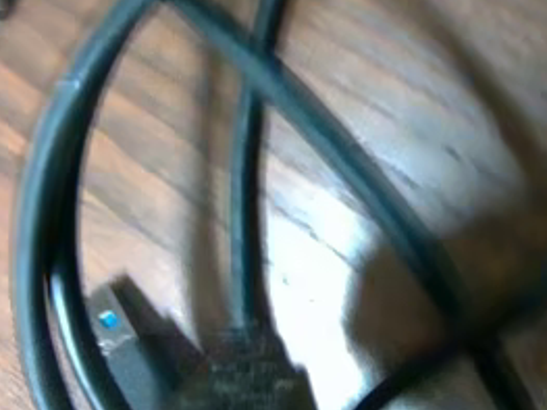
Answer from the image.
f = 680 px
Query: How far from the camera would you say the spot at (198, 227) is? I need it in m.
Result: 0.128 metres
Query: Tell me the distance from the viewpoint to the spot at (464, 246). I need it in m.
Result: 0.106 metres
Query: Depth to the spot at (92, 186), please. I need it in m.
Result: 0.138 metres
Query: Which is more close to camera, the spot at (229, 359) or the spot at (23, 317)?
Result: The spot at (229, 359)
Query: Kindly provide the distance between the spot at (23, 317) and the spot at (198, 227). I need it in m.
Result: 0.035 metres
